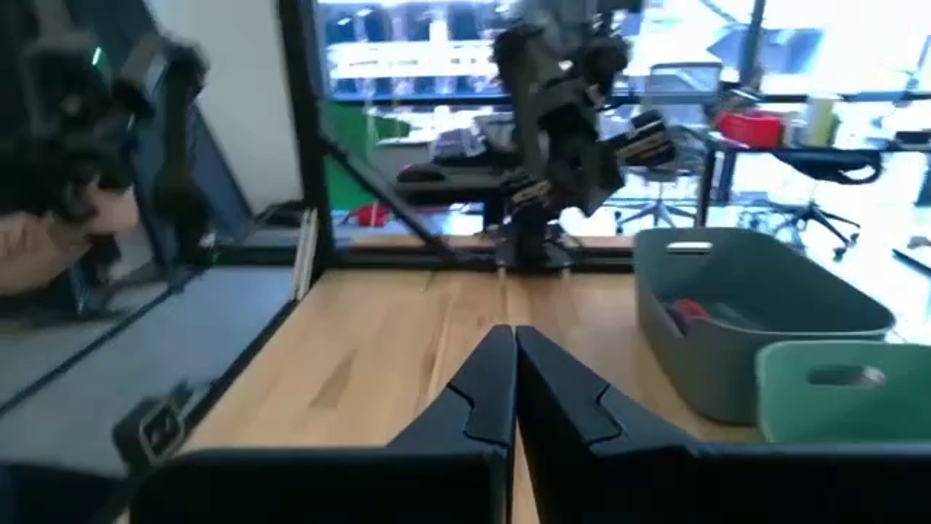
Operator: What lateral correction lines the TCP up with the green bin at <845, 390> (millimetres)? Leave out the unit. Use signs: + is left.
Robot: -301
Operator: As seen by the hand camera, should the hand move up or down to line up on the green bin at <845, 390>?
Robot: down
